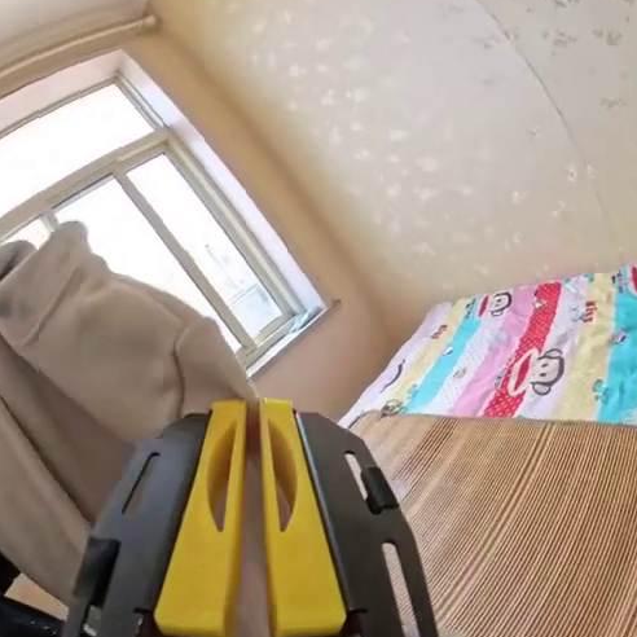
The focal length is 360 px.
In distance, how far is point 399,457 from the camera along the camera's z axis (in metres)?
1.031

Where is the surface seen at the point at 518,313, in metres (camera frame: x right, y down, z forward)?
(0.801, -0.052, 1.379)

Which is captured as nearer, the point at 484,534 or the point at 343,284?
the point at 484,534

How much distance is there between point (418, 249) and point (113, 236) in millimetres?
1591

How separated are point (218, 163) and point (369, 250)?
0.973 metres

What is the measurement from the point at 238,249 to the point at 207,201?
346 millimetres

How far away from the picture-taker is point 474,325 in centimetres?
150.8

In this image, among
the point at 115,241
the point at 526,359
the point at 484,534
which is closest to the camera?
the point at 484,534

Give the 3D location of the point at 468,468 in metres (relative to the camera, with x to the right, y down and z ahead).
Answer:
(0.399, 0.357, 0.849)

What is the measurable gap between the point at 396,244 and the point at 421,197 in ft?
1.010

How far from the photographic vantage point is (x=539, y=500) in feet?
2.134

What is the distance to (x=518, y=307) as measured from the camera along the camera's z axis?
1421 millimetres

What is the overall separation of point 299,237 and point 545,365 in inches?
55.93

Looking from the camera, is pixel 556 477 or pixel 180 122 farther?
pixel 180 122

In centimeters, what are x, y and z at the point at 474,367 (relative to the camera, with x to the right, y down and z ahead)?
(56.2, 14.9, 125.5)

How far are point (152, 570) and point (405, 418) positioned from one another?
122.1cm

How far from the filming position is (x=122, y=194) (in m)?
1.813

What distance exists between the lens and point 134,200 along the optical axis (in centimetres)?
182.5

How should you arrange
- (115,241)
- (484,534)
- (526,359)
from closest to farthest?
(484,534) → (526,359) → (115,241)

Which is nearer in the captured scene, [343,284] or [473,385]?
[473,385]

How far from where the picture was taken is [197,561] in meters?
0.056

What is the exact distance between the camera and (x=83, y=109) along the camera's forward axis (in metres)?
1.772

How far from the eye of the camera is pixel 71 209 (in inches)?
64.83
